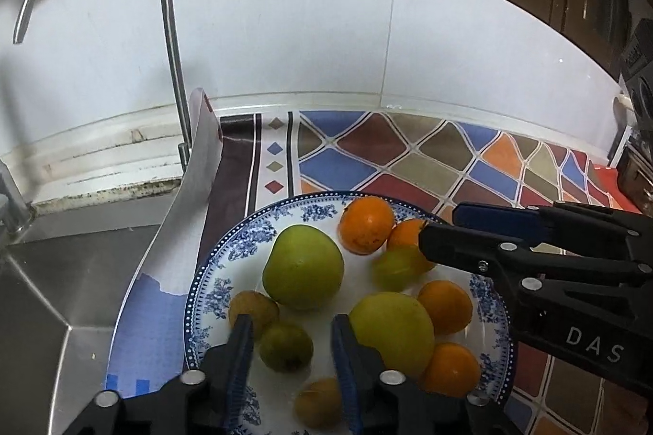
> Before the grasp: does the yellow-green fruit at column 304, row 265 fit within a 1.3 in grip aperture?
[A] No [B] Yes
A
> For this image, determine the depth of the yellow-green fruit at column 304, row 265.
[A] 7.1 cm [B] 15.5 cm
B
